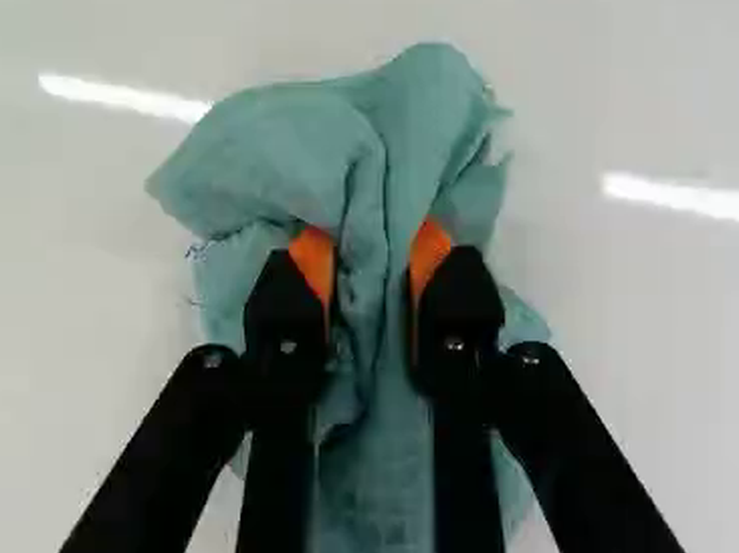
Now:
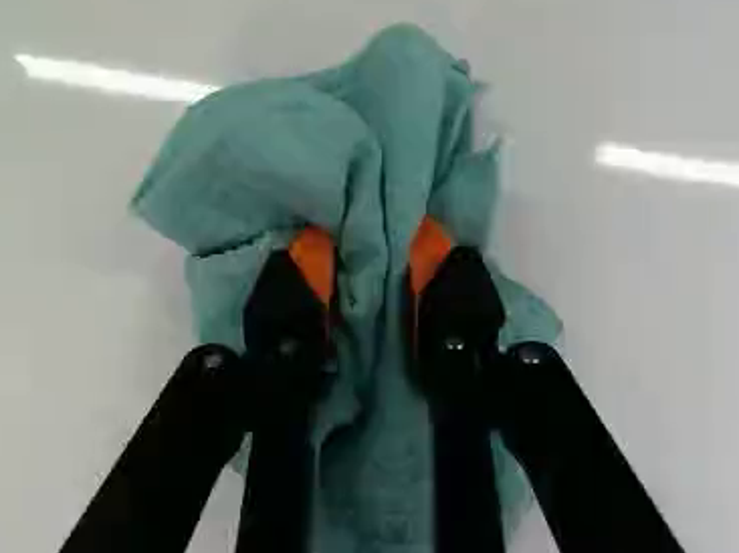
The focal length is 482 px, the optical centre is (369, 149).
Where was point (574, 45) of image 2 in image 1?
[605, 99]
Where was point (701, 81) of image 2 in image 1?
[731, 138]
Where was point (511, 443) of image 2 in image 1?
on the gripper
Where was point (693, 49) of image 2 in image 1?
[722, 106]
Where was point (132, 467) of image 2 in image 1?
on the gripper
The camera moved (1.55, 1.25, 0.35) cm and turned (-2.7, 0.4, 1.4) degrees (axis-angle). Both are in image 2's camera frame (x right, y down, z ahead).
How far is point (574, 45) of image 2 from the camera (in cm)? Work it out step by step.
Same point in image 1: (605, 99)
Lens distortion: small
With the camera's turn undone = (605, 99) rotated by (2.7, -0.4, -1.4) degrees = (601, 70)
Disparity in x = 601 − 574 = 27 px
Pixels from centre = 601 − 369 = 232 px
Depth = (focal length × move right − pixels from centre × move ahead) / disparity = (482 × 1.55 − 232 × 0.35) / 27 = (747.1 − 81.2) / 27 = 665.9 / 27 = 24.7 cm
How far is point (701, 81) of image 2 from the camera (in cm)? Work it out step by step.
Same point in image 1: (731, 138)
Lens distortion: small
With the camera's turn undone = (731, 138) rotated by (2.7, -0.4, -1.4) degrees = (726, 107)
Disparity in y = 107 − 81 = 26 px
Pixels from centre = 107 − 149 = -42 px
Depth = (focal length × move down − pixels from centre × move ahead) / disparity = (482 × 1.25 − (-42) × 0.35) / 26 = (602.5 − (-14.7)) / 26 = 617.2 / 26 = 23.7 cm
